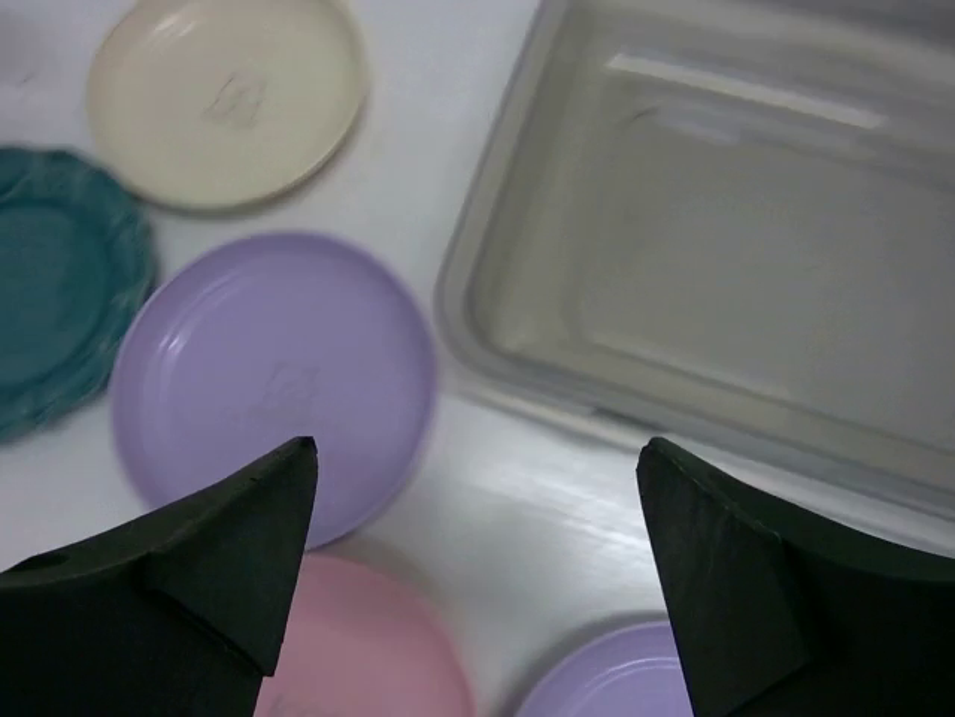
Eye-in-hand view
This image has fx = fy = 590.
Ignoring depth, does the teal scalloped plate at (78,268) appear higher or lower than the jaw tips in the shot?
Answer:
Higher
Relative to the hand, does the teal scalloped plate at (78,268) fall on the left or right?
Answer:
Left
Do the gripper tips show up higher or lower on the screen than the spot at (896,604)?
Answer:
Higher
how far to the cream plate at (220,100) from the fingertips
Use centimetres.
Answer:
Roughly 39.8 cm
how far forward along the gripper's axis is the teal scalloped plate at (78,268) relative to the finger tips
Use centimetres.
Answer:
Roughly 22.8 cm
